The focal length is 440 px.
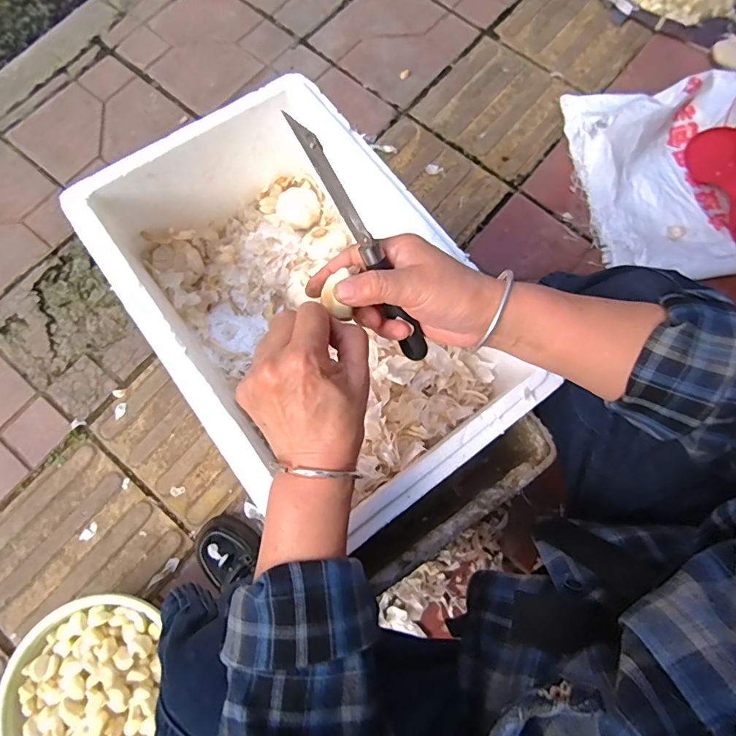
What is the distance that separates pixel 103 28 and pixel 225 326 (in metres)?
0.974

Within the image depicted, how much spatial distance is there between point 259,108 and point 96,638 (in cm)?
73.5

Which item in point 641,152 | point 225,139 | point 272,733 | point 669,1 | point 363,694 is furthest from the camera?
point 669,1

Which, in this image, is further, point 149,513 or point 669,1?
point 669,1

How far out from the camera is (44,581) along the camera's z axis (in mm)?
738

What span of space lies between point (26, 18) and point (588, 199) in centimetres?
141.7

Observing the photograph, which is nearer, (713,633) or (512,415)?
(713,633)

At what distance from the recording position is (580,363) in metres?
0.308

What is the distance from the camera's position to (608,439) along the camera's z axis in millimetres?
398

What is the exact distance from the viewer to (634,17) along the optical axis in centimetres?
105.0

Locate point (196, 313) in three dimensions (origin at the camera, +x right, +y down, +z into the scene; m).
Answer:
(-0.213, -0.068, 0.553)

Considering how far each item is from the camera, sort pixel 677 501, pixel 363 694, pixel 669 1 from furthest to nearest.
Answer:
pixel 669 1, pixel 677 501, pixel 363 694

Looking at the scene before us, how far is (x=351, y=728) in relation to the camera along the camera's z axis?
240mm

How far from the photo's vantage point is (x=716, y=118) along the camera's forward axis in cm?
94.8

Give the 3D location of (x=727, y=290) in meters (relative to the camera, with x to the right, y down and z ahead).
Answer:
(0.714, -0.154, 0.882)

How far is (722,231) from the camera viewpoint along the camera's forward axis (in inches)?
35.41

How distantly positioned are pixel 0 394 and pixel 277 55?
3.005 feet

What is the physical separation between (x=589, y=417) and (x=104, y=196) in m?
0.523

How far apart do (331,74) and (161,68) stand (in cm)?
38.3

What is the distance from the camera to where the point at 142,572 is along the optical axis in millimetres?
741

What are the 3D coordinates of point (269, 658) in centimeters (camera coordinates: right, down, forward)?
(-5.4, 15.9, 24.2)

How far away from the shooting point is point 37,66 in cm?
100.9

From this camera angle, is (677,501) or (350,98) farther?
(350,98)
